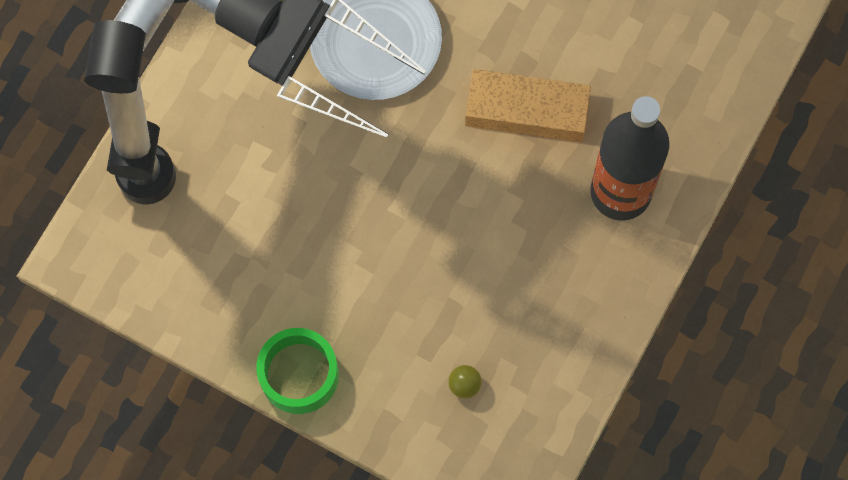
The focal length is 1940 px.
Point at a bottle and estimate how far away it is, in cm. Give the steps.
Position in the image: (630, 161)
Edge pixels: (600, 149), (662, 166)
Size in the image = √((662 − 600)² + (166 − 149)²) = 64 px
True size ≈ 7.2 cm
Distance from the camera = focal length × true size / size in the image = 1940 × 7.2 / 64 = 218.2 cm
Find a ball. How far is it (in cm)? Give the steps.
Position in the image: (465, 381)
Edge pixels: (453, 393), (476, 370)
Size in the image = √((476 − 453)² + (393 − 370)²) = 33 px
True size ≈ 3.9 cm
Distance from the camera = focal length × true size / size in the image = 1940 × 3.9 / 33 = 229.3 cm
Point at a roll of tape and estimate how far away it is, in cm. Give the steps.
Position in the image: (284, 342)
Edge pixels: (278, 332), (316, 408)
Size in the image = √((316 − 278)² + (408 − 332)²) = 85 px
True size ≈ 10.0 cm
Distance from the camera = focal length × true size / size in the image = 1940 × 10.0 / 85 = 228.2 cm
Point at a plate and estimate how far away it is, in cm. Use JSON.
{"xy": [368, 62], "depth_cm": 241.9}
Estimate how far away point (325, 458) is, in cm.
301.0
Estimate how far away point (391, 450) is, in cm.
229.3
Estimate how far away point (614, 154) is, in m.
2.178
